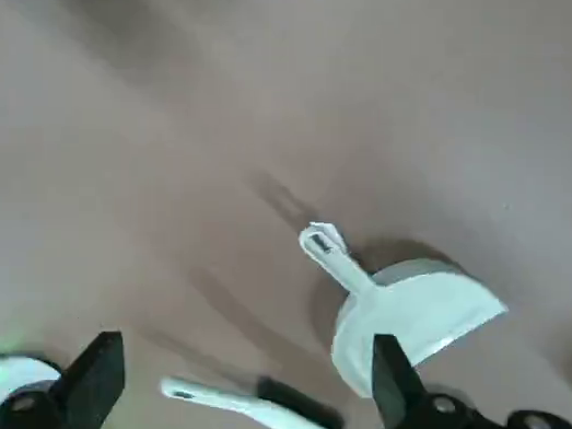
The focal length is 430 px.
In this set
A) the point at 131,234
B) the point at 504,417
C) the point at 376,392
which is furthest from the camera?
the point at 504,417

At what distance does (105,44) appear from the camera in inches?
19.56

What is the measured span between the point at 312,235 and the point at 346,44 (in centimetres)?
23.2

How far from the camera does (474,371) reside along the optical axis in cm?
61.8

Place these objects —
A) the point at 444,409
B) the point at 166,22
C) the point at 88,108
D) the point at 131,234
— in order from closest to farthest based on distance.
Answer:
the point at 444,409 < the point at 166,22 < the point at 88,108 < the point at 131,234

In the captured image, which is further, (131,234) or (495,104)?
(131,234)

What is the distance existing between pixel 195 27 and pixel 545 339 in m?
0.615

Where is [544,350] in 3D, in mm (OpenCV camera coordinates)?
(357, 188, 600)

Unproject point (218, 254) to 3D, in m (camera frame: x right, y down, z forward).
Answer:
(-0.093, 0.054, 0.581)

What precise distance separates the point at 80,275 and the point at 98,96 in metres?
0.257

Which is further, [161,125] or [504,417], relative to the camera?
[504,417]

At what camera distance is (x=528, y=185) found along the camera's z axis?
527 mm

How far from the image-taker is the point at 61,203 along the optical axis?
567 mm

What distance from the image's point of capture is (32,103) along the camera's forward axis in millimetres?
524

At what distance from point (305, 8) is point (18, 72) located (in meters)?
0.364

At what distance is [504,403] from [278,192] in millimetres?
455

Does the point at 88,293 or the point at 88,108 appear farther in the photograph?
the point at 88,293

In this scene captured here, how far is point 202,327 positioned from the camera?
0.620m

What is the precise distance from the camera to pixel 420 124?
20.10 inches

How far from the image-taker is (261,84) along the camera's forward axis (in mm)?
505

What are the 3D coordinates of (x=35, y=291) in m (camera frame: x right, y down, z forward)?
(-0.370, 0.114, 0.614)

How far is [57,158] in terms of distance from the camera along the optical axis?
546 millimetres

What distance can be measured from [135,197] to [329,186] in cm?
25.8
